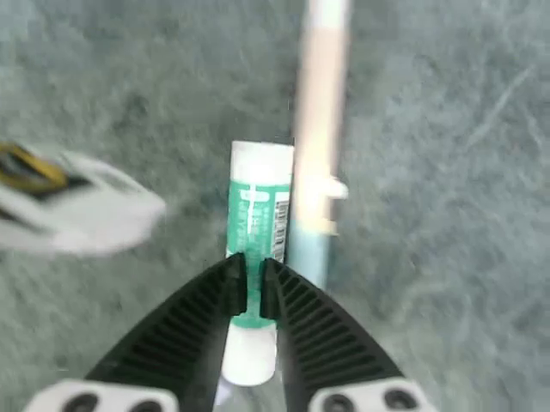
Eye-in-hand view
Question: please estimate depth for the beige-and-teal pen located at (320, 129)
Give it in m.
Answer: roughly 0.126 metres

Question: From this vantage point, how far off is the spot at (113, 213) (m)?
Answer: roughly 0.134 metres

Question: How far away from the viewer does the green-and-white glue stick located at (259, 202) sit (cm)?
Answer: roughly 12.7 centimetres

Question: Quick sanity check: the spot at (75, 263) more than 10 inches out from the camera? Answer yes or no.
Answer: no

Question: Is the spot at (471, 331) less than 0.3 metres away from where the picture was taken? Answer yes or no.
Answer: yes

